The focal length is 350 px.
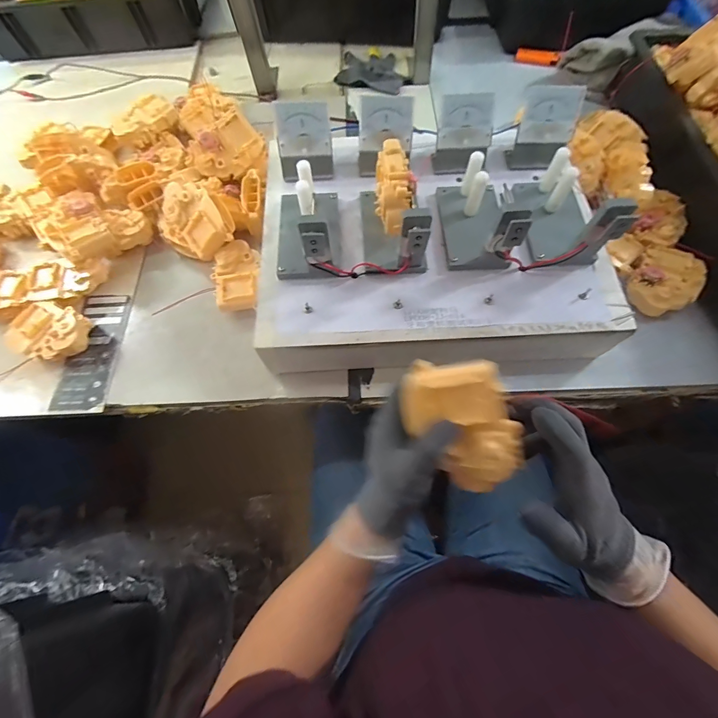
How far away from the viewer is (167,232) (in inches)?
19.43

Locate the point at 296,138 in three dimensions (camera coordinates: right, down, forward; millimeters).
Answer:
(-74, -263, 422)

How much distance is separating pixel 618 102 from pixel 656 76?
0.083m

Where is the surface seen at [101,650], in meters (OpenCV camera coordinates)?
(-0.264, 0.298, 0.361)

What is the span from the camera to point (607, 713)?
0.700 ft

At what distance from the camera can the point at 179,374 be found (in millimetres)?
463

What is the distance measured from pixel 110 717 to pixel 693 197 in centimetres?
88.1

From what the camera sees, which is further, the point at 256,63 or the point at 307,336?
the point at 256,63

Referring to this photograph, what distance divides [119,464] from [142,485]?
4.10 inches

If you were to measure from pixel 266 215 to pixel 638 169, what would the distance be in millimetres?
473

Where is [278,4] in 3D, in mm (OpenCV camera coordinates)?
(-159, -701, 698)

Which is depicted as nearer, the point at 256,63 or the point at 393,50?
the point at 256,63

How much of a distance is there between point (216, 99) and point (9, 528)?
939mm

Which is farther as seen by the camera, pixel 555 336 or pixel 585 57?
pixel 585 57

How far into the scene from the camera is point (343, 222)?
0.426 metres

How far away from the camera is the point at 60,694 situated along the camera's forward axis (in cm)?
32.9

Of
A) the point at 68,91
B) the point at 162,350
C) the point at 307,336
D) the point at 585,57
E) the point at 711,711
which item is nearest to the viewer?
the point at 711,711

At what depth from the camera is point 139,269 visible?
517 mm

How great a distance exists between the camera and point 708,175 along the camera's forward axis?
0.425 m

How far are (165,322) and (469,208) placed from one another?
0.413 metres

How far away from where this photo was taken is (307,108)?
40.6 centimetres

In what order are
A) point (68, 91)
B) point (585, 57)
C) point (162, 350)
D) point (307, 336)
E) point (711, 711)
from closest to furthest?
point (711, 711), point (307, 336), point (162, 350), point (585, 57), point (68, 91)

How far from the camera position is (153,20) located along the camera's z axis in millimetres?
718
